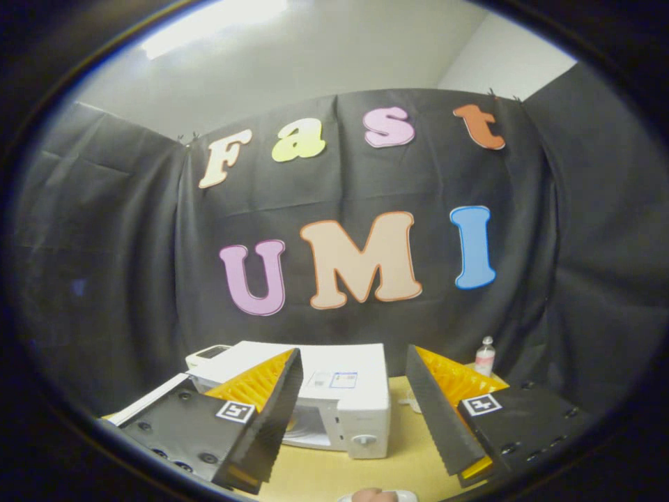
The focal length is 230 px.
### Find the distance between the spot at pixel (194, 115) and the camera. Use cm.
128.9 centimetres

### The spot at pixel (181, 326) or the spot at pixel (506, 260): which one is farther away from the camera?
The spot at pixel (181, 326)

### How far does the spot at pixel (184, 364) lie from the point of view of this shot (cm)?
79.0 centimetres

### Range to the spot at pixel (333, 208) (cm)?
72.2 centimetres

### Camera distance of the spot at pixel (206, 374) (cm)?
36.0 centimetres

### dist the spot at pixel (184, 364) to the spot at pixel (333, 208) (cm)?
110.7 centimetres

